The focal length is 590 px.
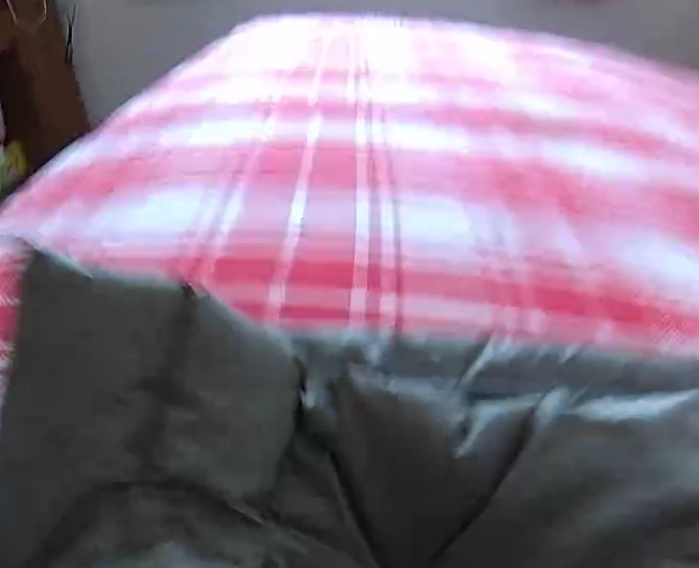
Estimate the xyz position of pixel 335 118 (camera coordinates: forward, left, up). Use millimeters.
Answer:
(567, 7, 163)

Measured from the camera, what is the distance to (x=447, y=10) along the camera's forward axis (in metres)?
1.827

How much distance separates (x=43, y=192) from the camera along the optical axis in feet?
1.452

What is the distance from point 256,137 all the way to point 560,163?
10.48 inches

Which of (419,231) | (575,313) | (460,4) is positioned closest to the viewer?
(575,313)

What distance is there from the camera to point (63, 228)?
0.375 meters

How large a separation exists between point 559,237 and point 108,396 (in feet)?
1.032

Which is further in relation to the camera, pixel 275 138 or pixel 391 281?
pixel 275 138

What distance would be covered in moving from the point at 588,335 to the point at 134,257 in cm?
25.2

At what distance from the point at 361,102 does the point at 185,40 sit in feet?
5.151

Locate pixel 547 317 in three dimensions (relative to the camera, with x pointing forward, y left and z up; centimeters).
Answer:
(29.2, -10.2, -1.2)

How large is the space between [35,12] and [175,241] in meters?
1.764

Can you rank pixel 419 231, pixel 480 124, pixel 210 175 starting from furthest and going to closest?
pixel 480 124 → pixel 210 175 → pixel 419 231

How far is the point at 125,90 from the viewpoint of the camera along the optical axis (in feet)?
6.664

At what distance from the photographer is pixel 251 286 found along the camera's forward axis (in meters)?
0.301

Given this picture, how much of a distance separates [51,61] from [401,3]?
1156 millimetres

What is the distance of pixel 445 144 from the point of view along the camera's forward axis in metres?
0.510

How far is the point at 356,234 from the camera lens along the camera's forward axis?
354 millimetres

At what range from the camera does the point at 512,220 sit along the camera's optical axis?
38.7 centimetres

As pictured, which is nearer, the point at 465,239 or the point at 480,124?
the point at 465,239

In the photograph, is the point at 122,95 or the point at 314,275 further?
the point at 122,95

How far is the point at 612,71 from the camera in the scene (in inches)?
40.03

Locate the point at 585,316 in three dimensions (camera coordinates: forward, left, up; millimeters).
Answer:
(297, -126, -10)
